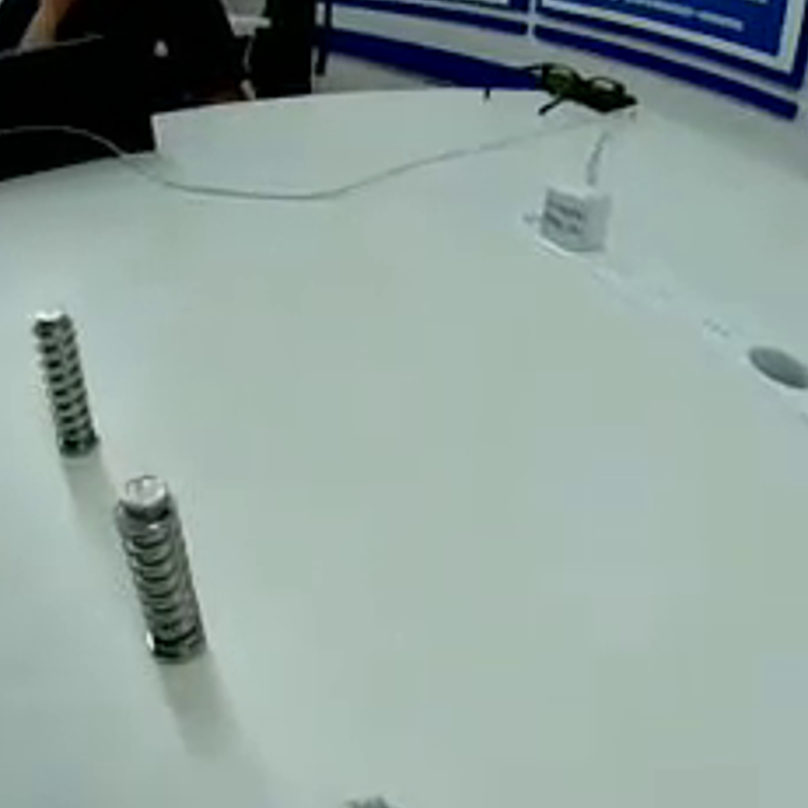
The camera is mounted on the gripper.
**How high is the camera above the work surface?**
~0.169 m.

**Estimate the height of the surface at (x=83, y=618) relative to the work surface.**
~0.000 m.

